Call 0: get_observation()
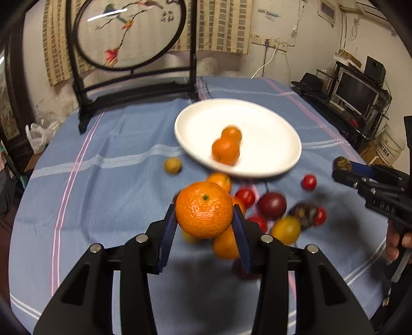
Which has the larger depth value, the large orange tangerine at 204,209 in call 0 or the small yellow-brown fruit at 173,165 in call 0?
small yellow-brown fruit
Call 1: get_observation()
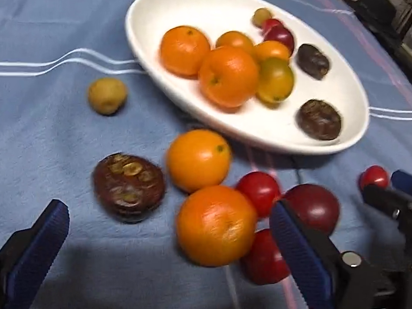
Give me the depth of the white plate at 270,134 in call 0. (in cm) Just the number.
33.1
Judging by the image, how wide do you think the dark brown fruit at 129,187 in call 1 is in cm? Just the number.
4.0
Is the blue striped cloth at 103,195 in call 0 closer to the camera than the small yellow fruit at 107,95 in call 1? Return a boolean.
False
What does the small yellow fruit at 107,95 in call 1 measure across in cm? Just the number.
2.8
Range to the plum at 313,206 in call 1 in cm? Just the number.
13.7
